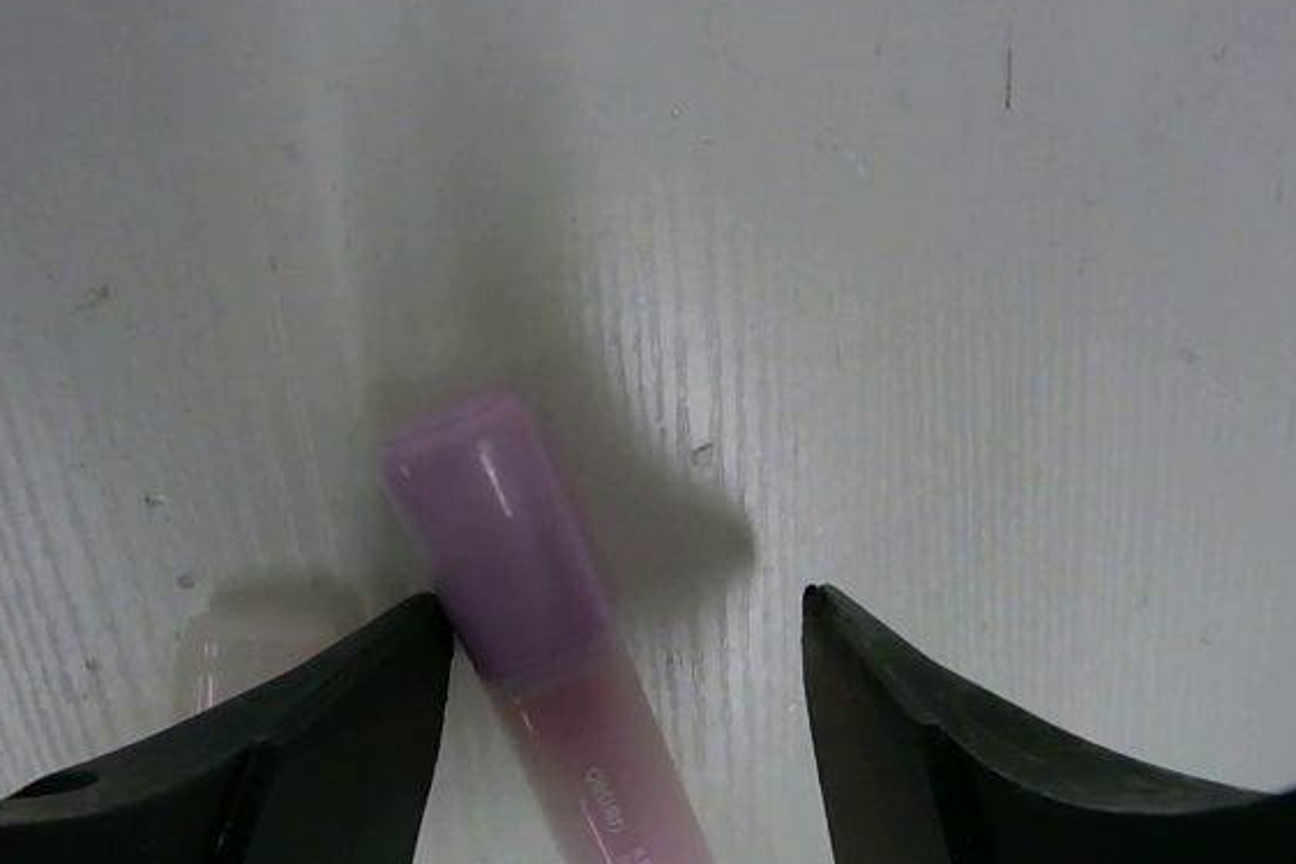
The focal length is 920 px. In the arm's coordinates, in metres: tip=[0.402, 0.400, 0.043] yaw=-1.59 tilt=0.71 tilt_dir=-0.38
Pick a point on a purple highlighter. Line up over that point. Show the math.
Purple highlighter: pixel (573, 706)
Where the gripper would land: (615, 597)
Offset right in the picture ≈ -0.010 m
Offset up in the picture ≈ -0.016 m
Picture right, in the arm's axes = (cos(yaw), sin(yaw)) = (cos(-1.59), sin(-1.59)) = (-0.019, -1.000)
Picture up, in the arm's axes = (-sin(yaw), cos(yaw)) = (1.000, -0.019)
Move = offset right × picture right + offset up × picture up = -0.010 × (-0.019, -1.000) + (-0.016) × (1.000, -0.019) = (-0.016, 0.010) m
New position = tip + move = (0.402, 0.400) + (-0.016, 0.010) = (0.386, 0.410) m
Distance to move = √((-0.016)² + 0.010²) = 0.019 m
Lined up already (within 0.02 m)? 0.019 < 0.02, so yes
